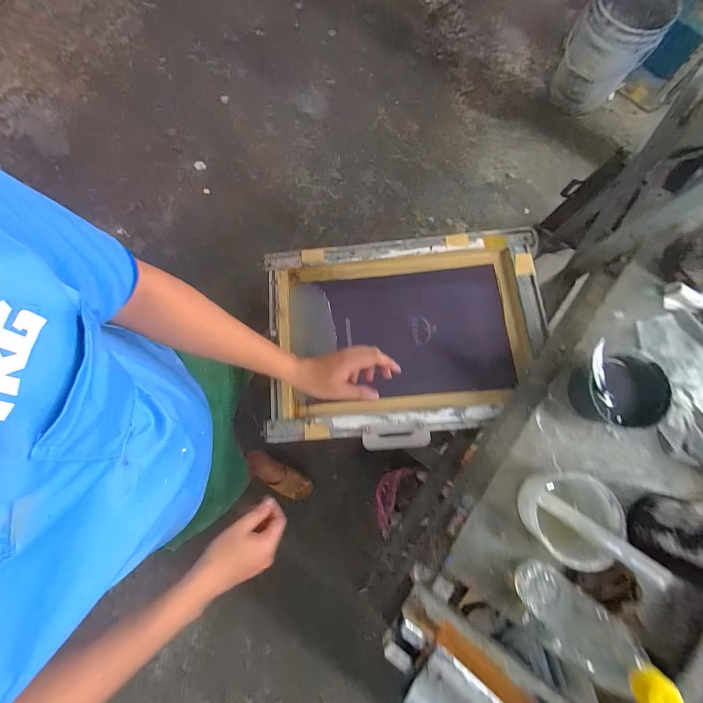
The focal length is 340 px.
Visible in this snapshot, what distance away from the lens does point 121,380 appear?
29.8 centimetres

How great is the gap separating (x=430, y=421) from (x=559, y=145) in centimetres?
140.5

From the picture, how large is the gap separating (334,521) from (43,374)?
1242 millimetres

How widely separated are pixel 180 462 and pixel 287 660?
124.1 cm

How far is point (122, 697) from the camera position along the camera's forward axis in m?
1.157

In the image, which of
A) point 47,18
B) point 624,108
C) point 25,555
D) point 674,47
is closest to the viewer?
point 25,555

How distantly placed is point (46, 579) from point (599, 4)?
2047 millimetres

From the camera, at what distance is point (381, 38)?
163.7cm

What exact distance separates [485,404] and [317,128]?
4.995 ft

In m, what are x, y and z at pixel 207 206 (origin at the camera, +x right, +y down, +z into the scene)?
(-0.655, -0.657, 1.551)

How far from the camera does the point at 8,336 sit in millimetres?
189

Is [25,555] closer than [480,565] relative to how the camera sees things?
Yes

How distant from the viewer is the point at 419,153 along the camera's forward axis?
152.4cm

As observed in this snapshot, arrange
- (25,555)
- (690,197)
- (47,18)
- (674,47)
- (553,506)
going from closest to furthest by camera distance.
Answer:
(25,555) → (553,506) → (690,197) → (674,47) → (47,18)

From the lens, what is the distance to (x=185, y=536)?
1.834 ft

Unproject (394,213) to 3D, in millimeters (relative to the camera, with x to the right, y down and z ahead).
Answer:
(191, -619, 1532)

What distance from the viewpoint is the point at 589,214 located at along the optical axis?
1057 millimetres

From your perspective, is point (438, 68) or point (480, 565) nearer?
point (480, 565)

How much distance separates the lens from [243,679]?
3.854ft

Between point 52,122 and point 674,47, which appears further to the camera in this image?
point 52,122

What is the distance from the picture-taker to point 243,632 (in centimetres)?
118.4

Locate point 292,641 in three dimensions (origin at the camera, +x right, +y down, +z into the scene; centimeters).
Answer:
(-20.0, 99.0, 116.6)

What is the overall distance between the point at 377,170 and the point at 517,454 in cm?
142.4
